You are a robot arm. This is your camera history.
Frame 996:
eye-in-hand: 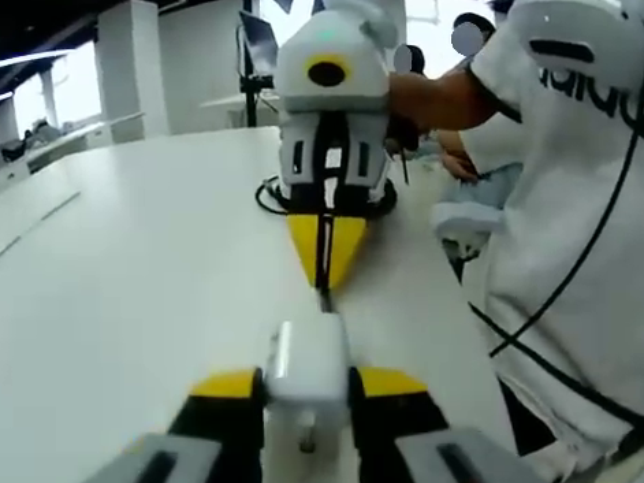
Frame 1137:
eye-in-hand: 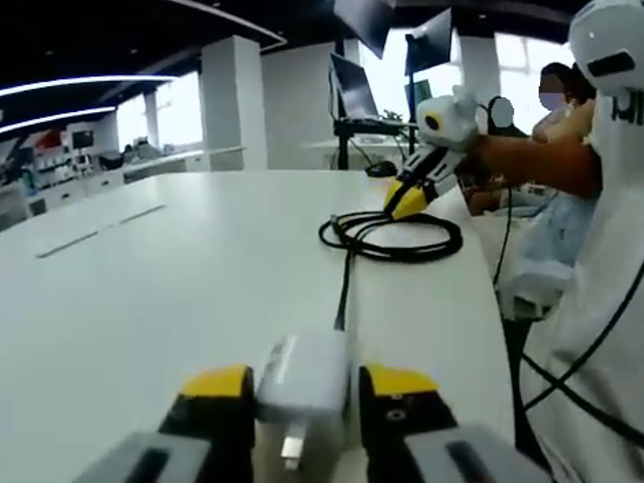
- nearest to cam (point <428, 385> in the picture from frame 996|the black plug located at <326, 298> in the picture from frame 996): point <428, 385> in the picture from frame 996
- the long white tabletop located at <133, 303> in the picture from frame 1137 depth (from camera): 0.214 meters
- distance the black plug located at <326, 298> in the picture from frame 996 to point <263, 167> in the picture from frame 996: 0.317 meters
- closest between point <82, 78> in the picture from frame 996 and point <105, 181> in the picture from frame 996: point <105, 181> in the picture from frame 996
